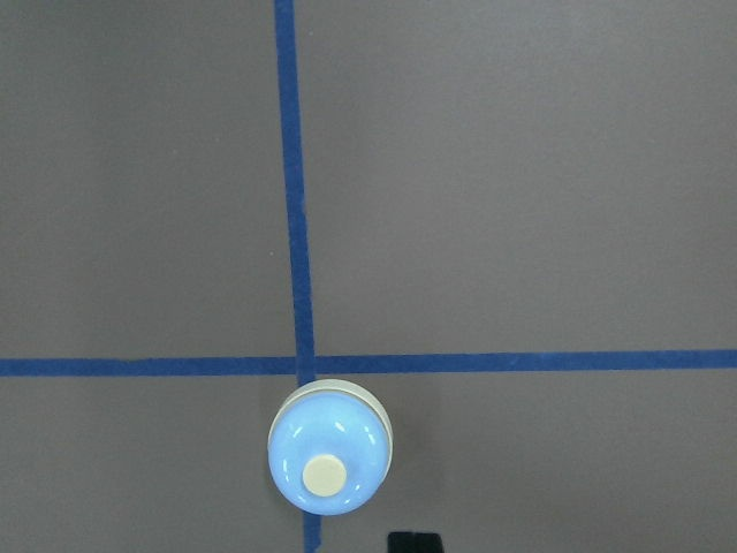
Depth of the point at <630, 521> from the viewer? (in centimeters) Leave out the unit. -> 26.9
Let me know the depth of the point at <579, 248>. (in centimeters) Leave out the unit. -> 25.8
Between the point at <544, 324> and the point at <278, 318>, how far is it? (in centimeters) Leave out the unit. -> 13.1
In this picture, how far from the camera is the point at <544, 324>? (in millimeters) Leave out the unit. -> 261
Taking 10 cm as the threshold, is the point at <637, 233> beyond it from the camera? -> Yes
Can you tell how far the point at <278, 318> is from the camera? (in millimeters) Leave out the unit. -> 265
